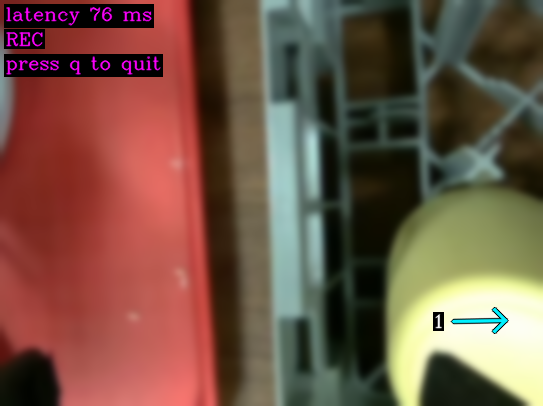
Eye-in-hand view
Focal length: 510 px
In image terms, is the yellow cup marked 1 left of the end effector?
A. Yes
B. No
B
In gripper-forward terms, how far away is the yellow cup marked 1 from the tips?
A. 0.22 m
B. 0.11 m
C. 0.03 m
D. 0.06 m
C
